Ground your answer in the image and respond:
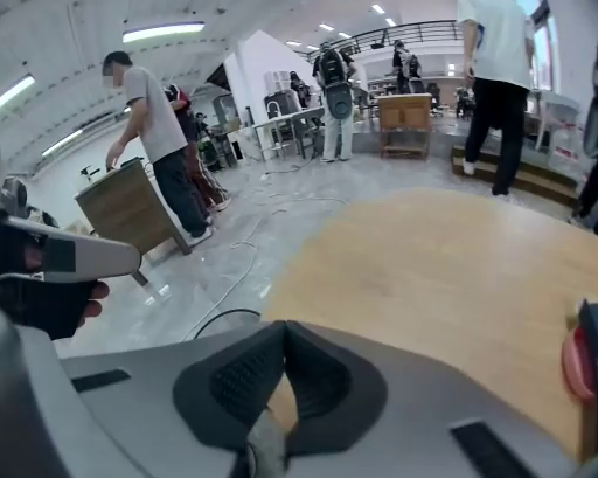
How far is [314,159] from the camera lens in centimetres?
254.0

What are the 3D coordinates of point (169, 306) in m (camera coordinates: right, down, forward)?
(-0.697, 0.376, 0.786)

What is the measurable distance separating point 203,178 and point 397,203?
1.714 m

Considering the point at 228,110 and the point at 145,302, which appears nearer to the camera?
the point at 145,302

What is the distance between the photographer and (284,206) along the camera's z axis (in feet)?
4.763

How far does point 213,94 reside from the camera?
163.24 inches

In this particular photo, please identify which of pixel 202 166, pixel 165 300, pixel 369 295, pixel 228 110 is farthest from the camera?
pixel 228 110

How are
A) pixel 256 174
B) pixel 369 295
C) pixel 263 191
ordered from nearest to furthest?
pixel 369 295 → pixel 263 191 → pixel 256 174

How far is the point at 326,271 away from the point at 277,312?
0.271 ft

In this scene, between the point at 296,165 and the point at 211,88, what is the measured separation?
4553 millimetres

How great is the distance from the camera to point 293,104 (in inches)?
119.54

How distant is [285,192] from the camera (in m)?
1.707

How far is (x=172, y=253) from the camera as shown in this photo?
1235 mm

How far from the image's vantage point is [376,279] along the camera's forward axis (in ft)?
0.670

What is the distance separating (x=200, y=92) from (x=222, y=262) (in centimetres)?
599.9

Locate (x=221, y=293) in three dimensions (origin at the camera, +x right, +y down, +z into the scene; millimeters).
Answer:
(-388, 279, 817)

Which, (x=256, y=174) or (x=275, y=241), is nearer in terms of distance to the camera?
(x=275, y=241)

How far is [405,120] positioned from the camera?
1577mm

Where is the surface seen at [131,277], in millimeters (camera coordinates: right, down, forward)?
(-1356, 325, 1068)

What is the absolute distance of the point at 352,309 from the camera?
0.182m

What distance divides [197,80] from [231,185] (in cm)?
395.9

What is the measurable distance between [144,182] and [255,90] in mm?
3396

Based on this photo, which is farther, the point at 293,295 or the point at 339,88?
the point at 339,88
